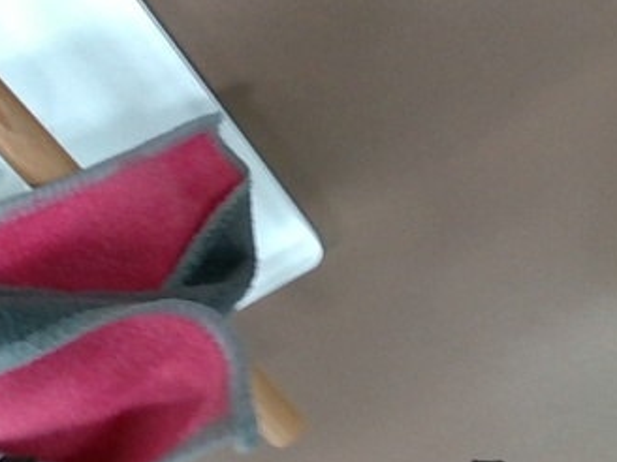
[INFO] the cloth at (53, 284) to the flat white tray at (74, 23) straight line (cm): 12.7
[INFO] camera-nearest of the flat white tray at (74, 23) and the cloth at (53, 284): cloth
[INFO] camera-nearest of the point at (23, 421) and the point at (301, 53): point at (23, 421)
